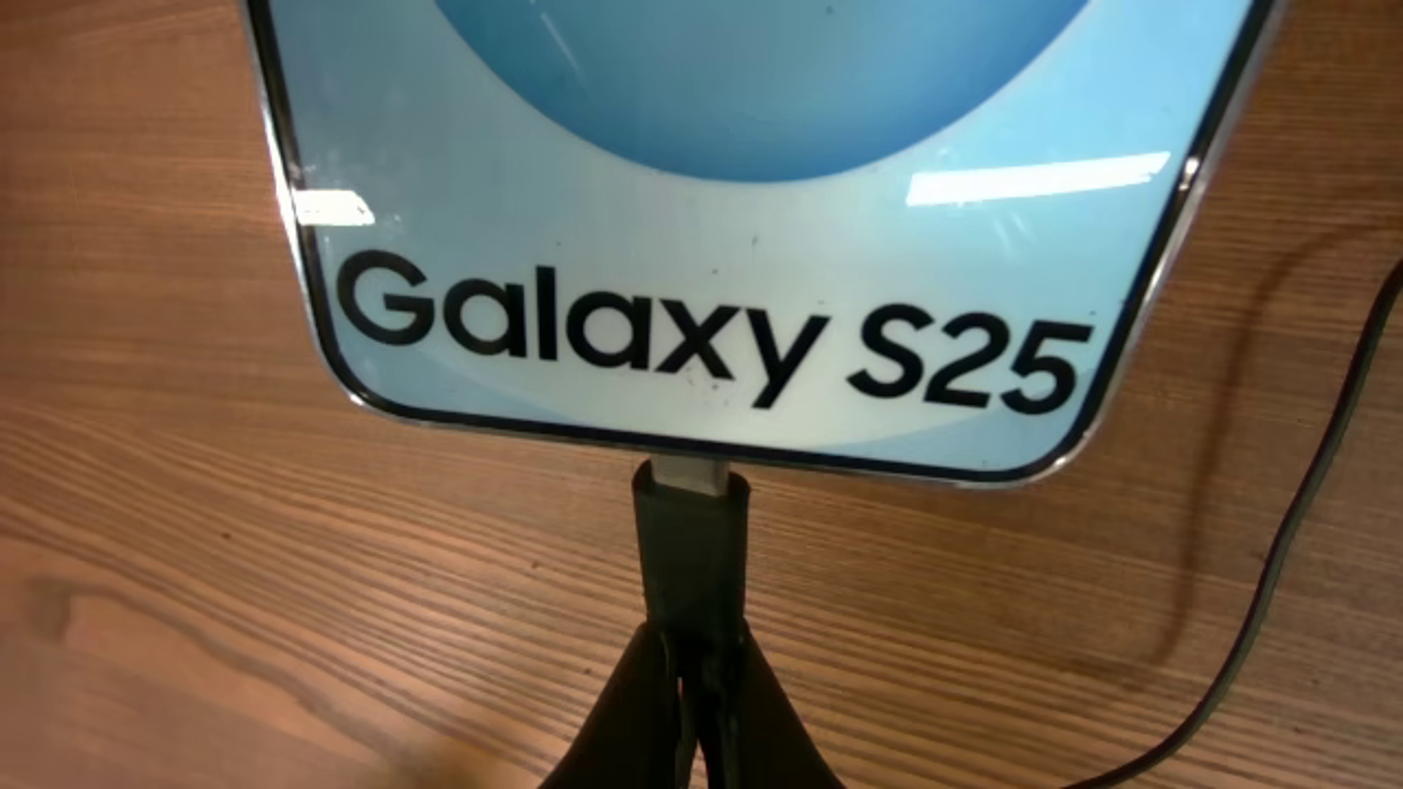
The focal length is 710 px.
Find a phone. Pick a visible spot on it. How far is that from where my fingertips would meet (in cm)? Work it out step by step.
Where the fingertips would meet: at (692, 653), depth ≈ 9.5 cm
Phone: at (772, 231), depth ≈ 5.6 cm
Forward = object depth - fingertip depth = 5.6 - 9.5 = -3.9 cm
Right of the fingertips ≈ 0.6 cm
Down from the fingertips ≈ -4.7 cm
Total distance = √(forward² + right² + down²) = √((-3.9)² + 0.6² + (-4.7)²) = 6.1 cm
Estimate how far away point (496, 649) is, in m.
0.337
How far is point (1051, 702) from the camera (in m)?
0.258
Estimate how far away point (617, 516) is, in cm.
31.2
